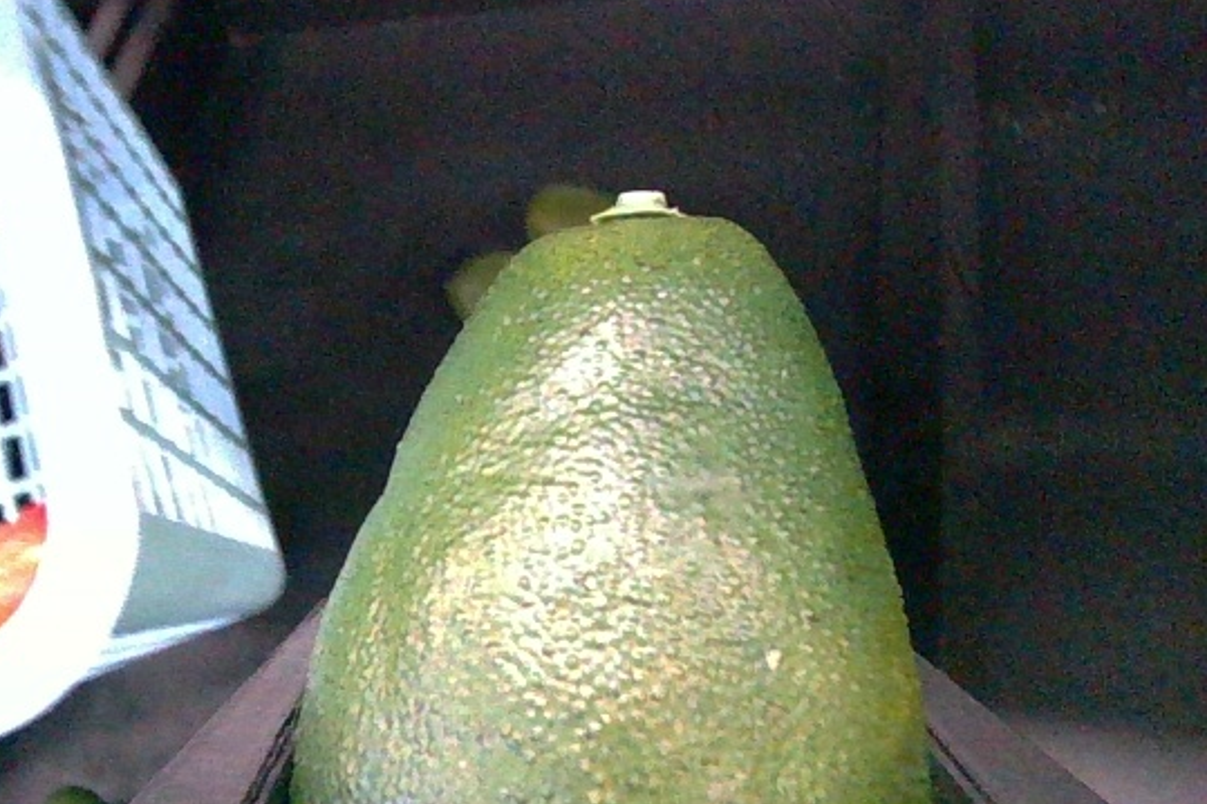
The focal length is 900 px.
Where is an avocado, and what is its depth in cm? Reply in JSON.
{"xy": [612, 706], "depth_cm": 6.1}
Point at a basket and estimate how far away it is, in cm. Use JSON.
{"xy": [1, 357], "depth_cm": 42.5}
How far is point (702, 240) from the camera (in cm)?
8.5
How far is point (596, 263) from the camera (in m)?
0.082
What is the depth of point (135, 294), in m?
0.255
